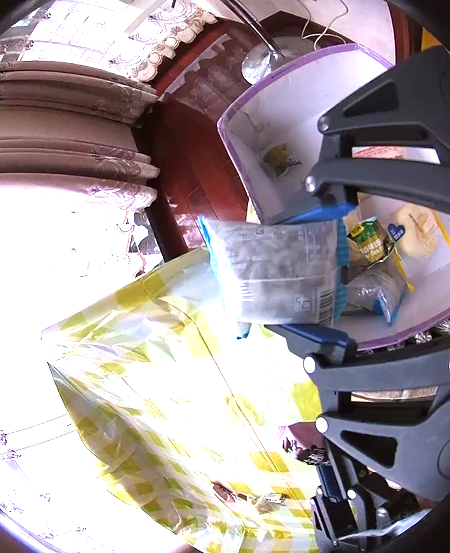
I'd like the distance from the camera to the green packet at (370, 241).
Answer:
19.1 cm.
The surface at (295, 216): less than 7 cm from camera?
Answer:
Nope.
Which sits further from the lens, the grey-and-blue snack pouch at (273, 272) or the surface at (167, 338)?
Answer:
The surface at (167, 338).
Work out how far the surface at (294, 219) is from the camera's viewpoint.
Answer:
8.9 cm.
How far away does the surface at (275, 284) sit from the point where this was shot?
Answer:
9.5 cm.
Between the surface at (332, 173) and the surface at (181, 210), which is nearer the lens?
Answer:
The surface at (332, 173).
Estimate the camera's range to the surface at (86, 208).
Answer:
92.5 cm.
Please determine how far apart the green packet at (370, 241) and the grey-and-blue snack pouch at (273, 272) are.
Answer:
18.0 cm.
